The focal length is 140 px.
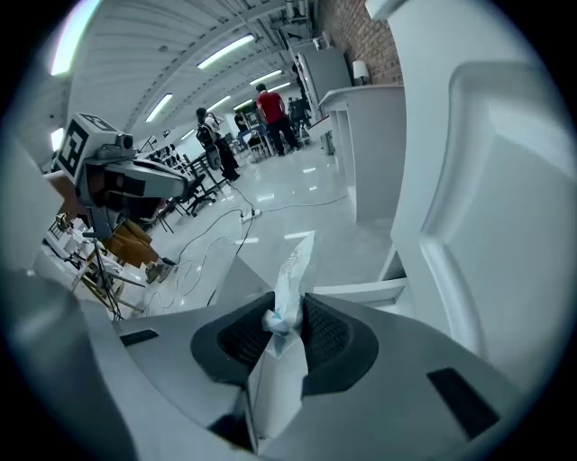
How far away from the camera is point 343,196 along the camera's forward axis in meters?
1.06

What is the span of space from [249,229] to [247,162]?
288.7 cm

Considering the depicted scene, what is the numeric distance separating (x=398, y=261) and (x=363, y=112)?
1.968 feet

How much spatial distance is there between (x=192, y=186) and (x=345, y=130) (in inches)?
84.96

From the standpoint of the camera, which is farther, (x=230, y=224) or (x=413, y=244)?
(x=230, y=224)

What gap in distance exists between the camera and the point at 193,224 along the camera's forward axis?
5.675 feet

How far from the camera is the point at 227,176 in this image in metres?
2.48

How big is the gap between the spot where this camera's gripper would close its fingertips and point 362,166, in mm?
710

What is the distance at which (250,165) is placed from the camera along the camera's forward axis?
3.02 m

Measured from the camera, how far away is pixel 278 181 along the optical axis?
1.73 meters

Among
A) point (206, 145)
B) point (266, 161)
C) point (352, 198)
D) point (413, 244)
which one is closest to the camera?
point (413, 244)

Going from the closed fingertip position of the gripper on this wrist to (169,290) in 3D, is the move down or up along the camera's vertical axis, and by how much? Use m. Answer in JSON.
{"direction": "down", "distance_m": 0.525}

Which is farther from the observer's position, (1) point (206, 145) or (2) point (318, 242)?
(1) point (206, 145)

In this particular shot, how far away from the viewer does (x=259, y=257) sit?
907 mm

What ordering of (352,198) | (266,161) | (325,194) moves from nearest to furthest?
(352,198) < (325,194) < (266,161)

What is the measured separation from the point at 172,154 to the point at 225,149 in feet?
10.34

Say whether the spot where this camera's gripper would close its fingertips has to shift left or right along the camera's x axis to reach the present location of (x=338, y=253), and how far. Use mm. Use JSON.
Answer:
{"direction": "right", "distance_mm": 296}

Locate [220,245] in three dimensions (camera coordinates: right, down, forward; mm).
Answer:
(-601, 161, 1153)

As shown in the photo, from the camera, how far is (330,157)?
180.9 cm

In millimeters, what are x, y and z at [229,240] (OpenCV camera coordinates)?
(-510, 118, 1150)

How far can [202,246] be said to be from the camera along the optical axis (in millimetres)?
1252

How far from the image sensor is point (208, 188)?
263.4cm

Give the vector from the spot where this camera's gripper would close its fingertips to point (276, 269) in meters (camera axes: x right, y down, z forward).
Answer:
(-0.058, 0.200, 0.689)

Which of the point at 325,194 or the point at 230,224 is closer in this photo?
the point at 325,194

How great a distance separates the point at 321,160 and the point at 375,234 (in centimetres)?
146.6

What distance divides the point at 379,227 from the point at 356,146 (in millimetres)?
494

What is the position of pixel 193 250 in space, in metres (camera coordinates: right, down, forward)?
(-0.980, 0.243, 1.255)
